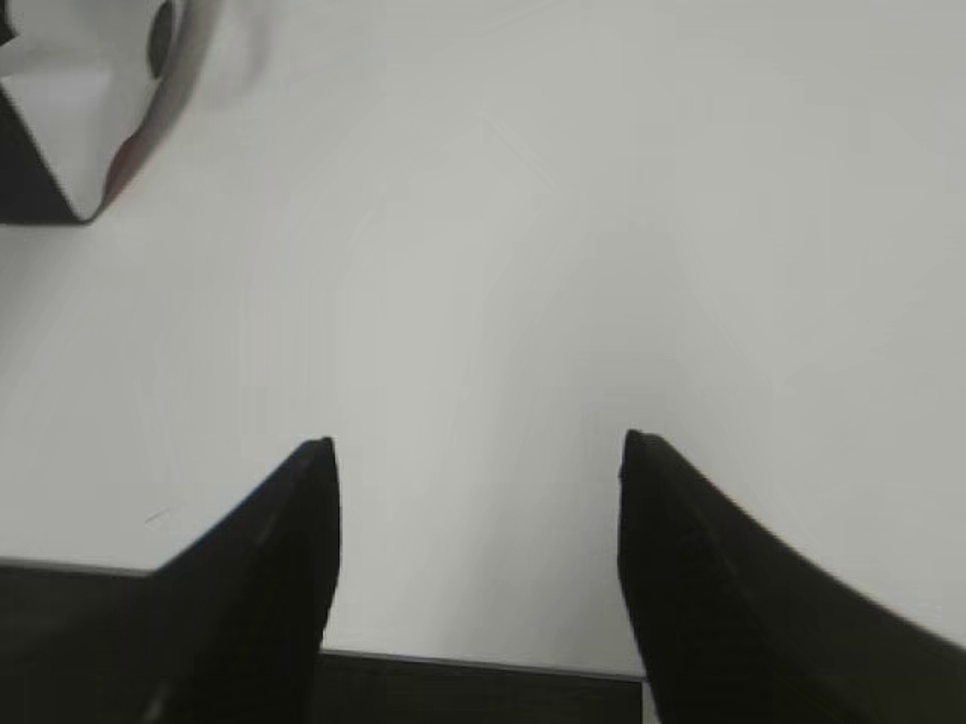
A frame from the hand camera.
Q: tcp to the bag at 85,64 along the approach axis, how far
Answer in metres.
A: The remaining forward travel before the fingers are even with the bag at 85,64 is 0.317 metres.
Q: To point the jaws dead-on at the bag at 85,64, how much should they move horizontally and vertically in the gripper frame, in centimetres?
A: In the gripper's frame, pointing the fingers straight at the bag at 85,64 calls for a shift of 19.9 centimetres left and 4.1 centimetres up.
